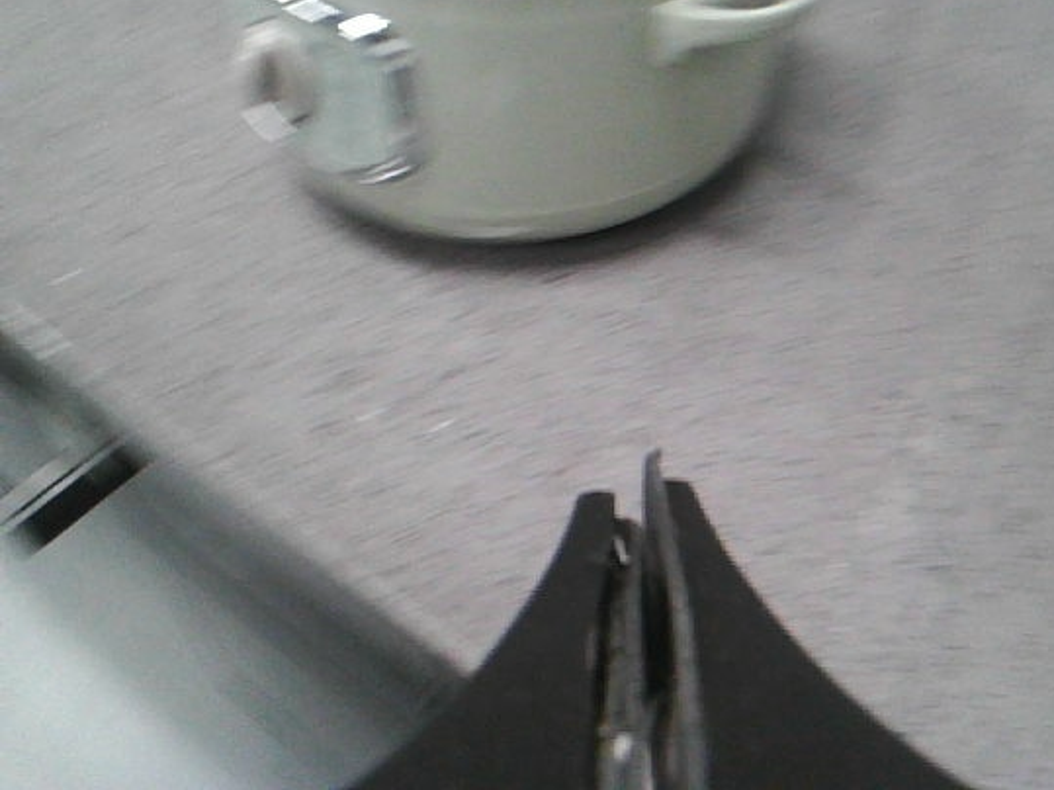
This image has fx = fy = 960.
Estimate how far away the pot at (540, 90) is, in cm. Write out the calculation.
Real size ≈ 21.6 cm
Edges: (241, 45), (779, 45)
Apparent size = 779 - 241 = 538 px
Distance from the camera = focal length · real size / apparent size = 960 · 21.6 / 538 = 38.5 cm
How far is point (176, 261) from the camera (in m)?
0.426
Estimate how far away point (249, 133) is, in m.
0.492
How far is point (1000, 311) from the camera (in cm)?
41.5
